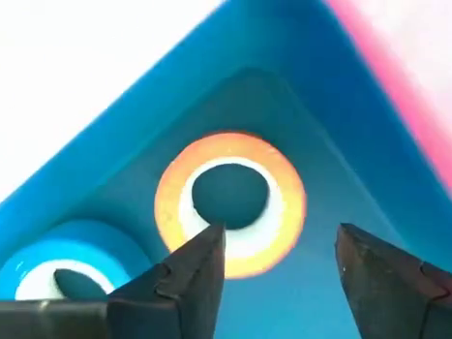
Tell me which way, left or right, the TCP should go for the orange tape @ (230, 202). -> Left
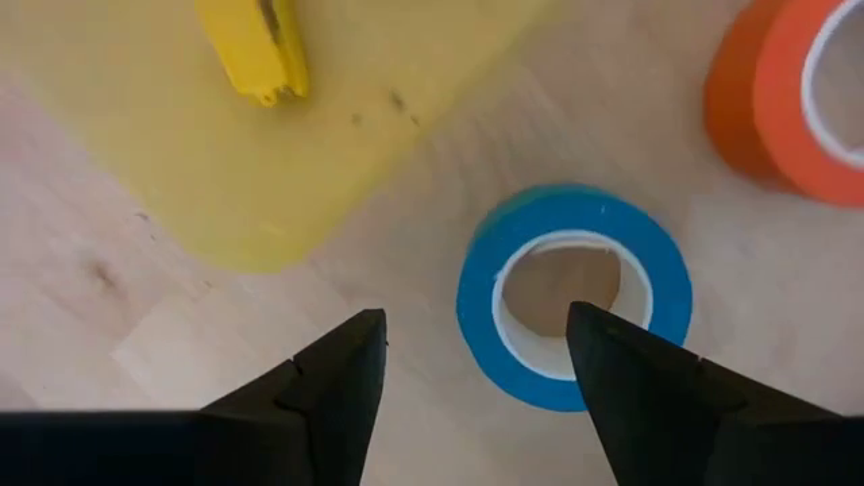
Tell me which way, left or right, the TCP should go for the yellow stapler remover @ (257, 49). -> Left
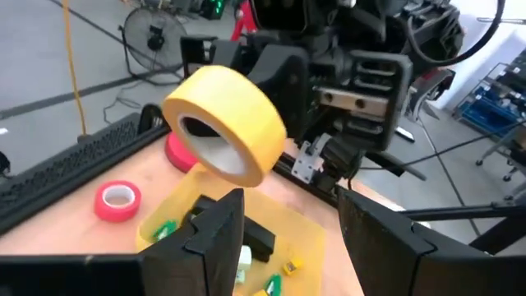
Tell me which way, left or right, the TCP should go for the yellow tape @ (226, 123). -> Left
